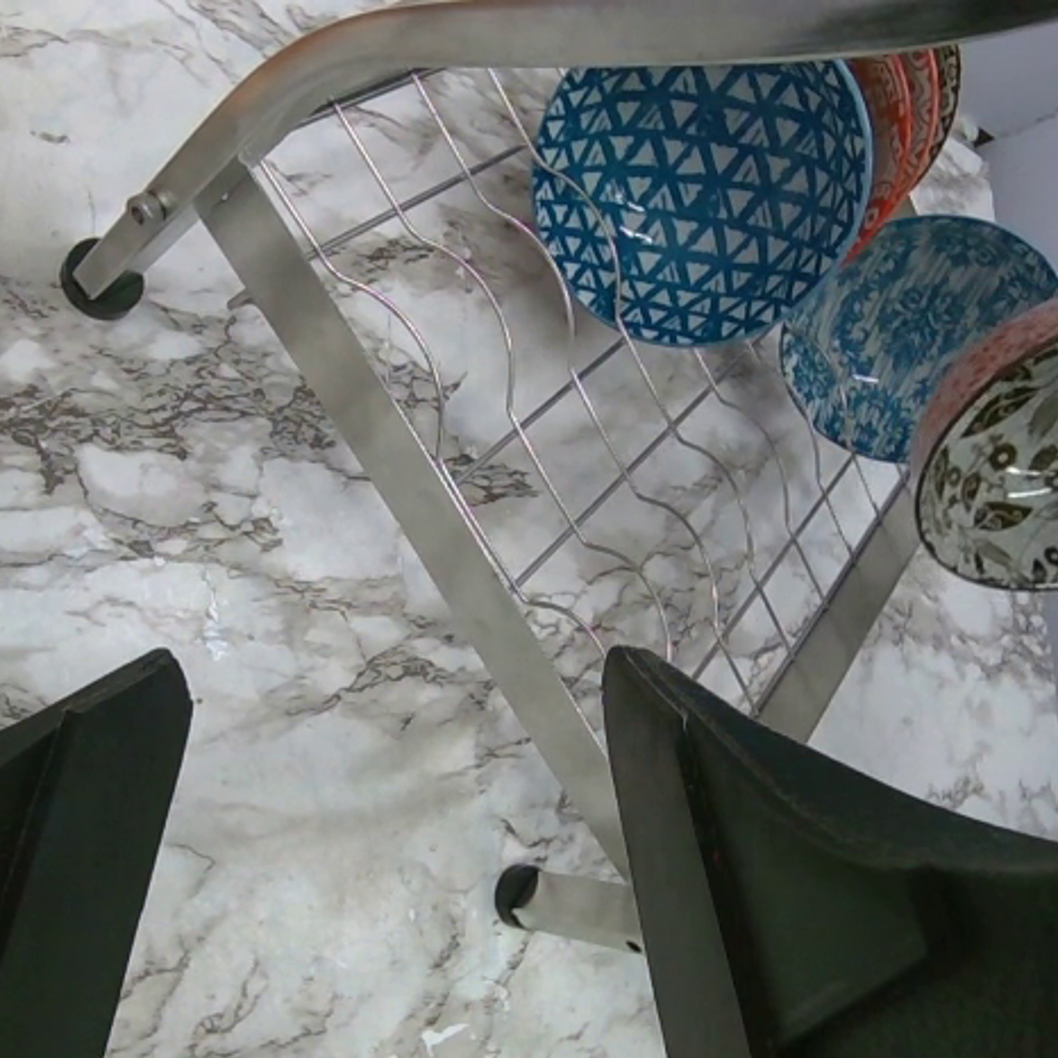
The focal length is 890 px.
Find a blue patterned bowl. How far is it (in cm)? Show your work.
Location: (725, 175)
Edge pixels: (534, 210), (865, 201)
Span in the image = sqrt((865 - 534)^2 + (210 - 201)^2) = 331 px
Real span: about 11.6 cm
Depth = focal length * real span / span in the image = 890 * 11.6 / 331 = 31.2 cm
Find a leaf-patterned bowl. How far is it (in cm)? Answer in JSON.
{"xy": [1036, 430], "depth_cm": 30.3}
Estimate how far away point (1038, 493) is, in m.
0.32
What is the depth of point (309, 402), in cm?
31.2
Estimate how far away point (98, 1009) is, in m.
0.11
